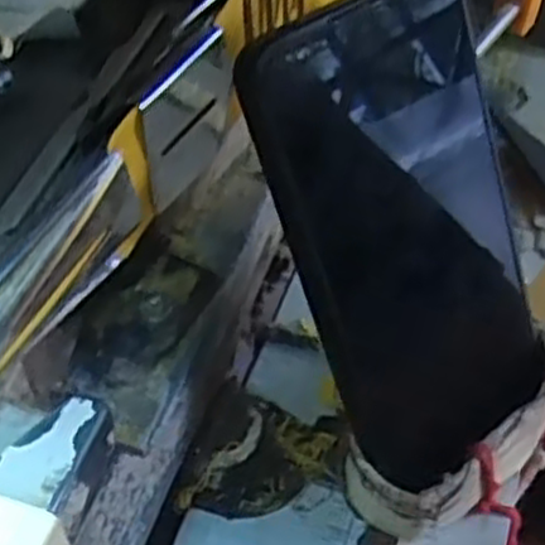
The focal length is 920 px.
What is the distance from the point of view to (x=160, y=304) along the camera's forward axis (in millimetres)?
286

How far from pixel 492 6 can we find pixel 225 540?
239mm

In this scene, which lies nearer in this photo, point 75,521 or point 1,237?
point 75,521

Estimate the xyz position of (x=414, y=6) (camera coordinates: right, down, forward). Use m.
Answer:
(0.041, -0.076, 0.263)

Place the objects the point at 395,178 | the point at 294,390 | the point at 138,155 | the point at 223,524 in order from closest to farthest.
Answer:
the point at 138,155 → the point at 395,178 → the point at 223,524 → the point at 294,390

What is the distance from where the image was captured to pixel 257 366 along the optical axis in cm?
35.9

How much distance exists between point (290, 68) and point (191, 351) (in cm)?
9.4

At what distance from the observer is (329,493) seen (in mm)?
324

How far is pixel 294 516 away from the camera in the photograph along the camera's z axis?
1.049 feet

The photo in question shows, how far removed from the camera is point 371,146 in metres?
0.268

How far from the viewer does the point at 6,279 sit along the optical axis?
0.718 feet

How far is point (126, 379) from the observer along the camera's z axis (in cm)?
28.2

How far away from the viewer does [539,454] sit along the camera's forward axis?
337mm

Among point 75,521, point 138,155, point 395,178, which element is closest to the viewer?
point 75,521

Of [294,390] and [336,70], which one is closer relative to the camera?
[336,70]

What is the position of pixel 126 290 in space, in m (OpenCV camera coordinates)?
(-0.045, 0.006, 0.291)

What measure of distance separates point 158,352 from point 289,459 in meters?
0.078

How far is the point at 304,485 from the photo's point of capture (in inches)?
12.88

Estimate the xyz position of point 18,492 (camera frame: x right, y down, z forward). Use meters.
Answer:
(-0.057, 0.049, 0.208)

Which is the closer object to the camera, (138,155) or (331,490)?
(138,155)

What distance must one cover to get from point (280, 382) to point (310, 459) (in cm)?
3.6

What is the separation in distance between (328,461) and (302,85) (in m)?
0.144

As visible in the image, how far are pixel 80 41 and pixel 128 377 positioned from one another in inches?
4.45
